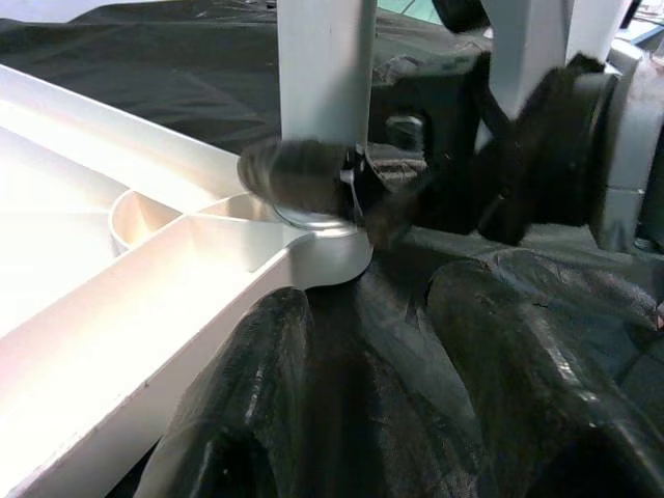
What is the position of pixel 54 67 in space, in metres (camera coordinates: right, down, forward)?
(-0.236, -0.152, 0.348)

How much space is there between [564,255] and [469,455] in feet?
0.397

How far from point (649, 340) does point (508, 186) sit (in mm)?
112

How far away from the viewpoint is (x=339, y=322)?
165 mm

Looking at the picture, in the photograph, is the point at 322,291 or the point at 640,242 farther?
the point at 322,291

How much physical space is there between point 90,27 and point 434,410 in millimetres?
487

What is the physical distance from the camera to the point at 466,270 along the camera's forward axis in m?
0.097

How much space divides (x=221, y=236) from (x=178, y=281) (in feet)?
0.076

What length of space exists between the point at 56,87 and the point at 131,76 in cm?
12.9

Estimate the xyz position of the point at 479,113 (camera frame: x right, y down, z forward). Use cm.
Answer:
(3.9, -3.7, 11.4)

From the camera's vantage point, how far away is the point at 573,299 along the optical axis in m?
0.183

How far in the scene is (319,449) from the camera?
12.6 centimetres

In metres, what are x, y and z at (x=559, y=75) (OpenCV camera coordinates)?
(0.057, -0.044, 0.105)

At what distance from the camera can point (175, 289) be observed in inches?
6.06

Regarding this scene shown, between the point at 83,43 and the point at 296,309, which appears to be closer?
the point at 296,309

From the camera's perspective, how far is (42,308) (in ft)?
0.372

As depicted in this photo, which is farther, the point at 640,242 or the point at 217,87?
the point at 217,87

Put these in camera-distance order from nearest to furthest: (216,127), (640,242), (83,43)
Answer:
(640,242)
(216,127)
(83,43)

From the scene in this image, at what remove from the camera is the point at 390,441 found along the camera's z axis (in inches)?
5.07

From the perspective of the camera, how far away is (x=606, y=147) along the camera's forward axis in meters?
0.102

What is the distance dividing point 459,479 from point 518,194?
83 millimetres

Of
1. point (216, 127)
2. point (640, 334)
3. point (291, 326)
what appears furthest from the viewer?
point (216, 127)

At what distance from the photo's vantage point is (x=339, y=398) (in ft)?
0.457
